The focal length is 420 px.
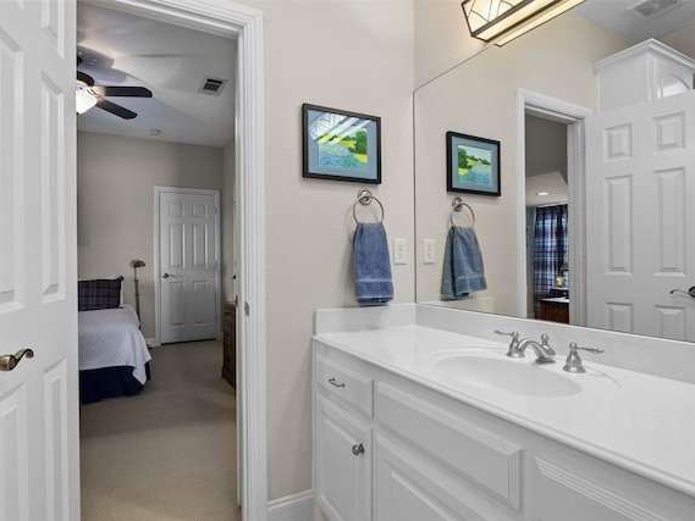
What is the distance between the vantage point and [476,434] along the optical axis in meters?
0.92

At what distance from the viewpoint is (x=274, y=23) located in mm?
1746

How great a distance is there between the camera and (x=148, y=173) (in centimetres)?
538

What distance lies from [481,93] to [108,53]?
278 centimetres

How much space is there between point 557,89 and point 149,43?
2.73 m

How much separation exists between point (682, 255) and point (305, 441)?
4.91 ft

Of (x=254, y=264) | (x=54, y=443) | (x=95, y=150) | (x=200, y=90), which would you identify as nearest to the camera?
(x=54, y=443)

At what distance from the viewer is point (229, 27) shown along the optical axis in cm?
168

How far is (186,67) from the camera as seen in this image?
3.30 metres

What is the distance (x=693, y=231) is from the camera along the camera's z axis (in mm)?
1073

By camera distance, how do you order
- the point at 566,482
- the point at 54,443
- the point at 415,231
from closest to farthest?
the point at 566,482 → the point at 54,443 → the point at 415,231

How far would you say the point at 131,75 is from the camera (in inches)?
137

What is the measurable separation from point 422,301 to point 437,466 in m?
1.06

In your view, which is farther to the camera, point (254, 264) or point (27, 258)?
point (254, 264)

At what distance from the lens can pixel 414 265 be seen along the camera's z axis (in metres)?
2.06

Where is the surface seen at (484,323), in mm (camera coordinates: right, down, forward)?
(556, 258, 1684)

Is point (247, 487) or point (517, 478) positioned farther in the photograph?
point (247, 487)

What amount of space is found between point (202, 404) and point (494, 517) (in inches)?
112

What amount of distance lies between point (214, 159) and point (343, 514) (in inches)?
208

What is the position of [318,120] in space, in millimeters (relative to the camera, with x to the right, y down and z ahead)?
(-127, -610, 1810)

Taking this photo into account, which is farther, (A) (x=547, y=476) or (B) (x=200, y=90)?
(B) (x=200, y=90)

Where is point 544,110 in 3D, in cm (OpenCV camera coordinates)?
(71, -54, 150)

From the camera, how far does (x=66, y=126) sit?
1.34 m
